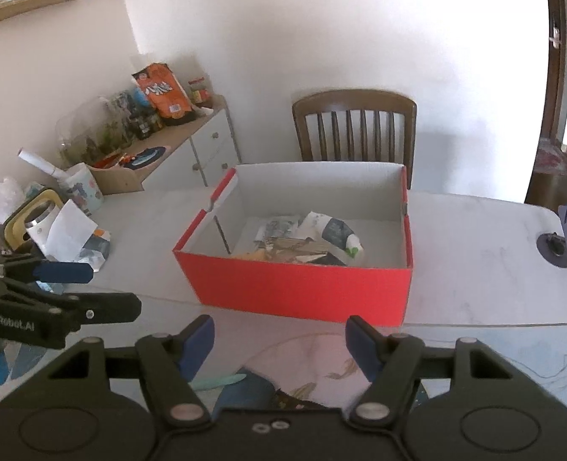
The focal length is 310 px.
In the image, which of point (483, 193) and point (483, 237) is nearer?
point (483, 237)

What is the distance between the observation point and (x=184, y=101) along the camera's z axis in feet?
3.36

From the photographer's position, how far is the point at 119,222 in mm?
667

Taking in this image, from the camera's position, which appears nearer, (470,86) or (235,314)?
(235,314)

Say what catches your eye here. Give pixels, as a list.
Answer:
- printed mat [555,364]
- phone stand [564,240]

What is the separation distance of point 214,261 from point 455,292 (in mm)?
317

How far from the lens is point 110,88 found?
997mm

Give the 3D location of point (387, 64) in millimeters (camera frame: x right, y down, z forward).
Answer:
(364, -590, 956)

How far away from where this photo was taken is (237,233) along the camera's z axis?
534 mm

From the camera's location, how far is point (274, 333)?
15.08 inches

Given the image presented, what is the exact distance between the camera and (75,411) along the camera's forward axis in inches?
1.81

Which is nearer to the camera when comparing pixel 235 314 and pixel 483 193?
pixel 235 314

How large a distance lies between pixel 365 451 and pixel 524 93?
51.52 inches

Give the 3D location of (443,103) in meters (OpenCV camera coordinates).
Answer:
(0.588, -0.475, 0.981)

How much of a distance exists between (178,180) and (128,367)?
928 millimetres

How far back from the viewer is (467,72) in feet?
2.87

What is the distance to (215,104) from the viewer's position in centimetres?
118.6

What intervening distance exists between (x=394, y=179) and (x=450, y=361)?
1.335ft
